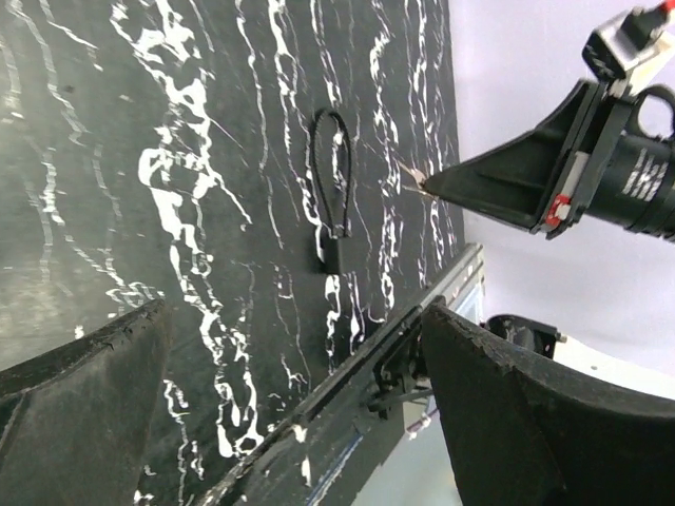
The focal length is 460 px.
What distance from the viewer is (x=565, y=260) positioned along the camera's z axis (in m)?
0.719

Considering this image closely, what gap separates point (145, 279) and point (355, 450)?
30.3 cm

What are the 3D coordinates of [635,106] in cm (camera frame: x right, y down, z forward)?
(18.6, -9.1, 29.8)

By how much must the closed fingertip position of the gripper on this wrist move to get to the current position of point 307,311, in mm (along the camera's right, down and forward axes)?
(-11, 28, 222)

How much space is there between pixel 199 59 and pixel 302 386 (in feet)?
0.825

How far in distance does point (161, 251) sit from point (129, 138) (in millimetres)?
62

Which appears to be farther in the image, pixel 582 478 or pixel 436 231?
pixel 436 231

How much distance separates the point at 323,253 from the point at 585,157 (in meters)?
0.200

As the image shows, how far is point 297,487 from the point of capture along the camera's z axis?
0.369 m

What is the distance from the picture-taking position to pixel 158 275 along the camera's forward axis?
0.247 metres

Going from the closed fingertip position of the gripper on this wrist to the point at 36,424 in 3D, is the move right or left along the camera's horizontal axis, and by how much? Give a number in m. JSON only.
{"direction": "left", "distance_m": 0.035}

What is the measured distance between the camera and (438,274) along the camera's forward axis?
63.1cm

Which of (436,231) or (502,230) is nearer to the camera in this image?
(436,231)

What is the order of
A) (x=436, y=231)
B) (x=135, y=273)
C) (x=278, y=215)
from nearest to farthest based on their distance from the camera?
1. (x=135, y=273)
2. (x=278, y=215)
3. (x=436, y=231)

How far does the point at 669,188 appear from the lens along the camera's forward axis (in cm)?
29.0

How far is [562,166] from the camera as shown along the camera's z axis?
1.000 feet

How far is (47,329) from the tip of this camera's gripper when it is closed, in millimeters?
128

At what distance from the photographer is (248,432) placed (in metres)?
0.314

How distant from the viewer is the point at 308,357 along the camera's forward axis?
1.230 feet

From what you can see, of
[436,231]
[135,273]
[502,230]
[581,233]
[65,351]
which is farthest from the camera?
[502,230]

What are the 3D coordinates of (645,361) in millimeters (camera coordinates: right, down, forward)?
(460, 162, 710)

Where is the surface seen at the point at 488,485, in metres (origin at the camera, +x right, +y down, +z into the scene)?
(0.032, 0.050, 0.099)

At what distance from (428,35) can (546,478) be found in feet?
1.926

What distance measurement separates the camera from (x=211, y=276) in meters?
0.281

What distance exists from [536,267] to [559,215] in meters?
0.482

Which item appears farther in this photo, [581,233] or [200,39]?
[581,233]

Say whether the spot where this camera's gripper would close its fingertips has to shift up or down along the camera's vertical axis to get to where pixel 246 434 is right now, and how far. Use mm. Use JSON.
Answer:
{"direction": "down", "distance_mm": 108}
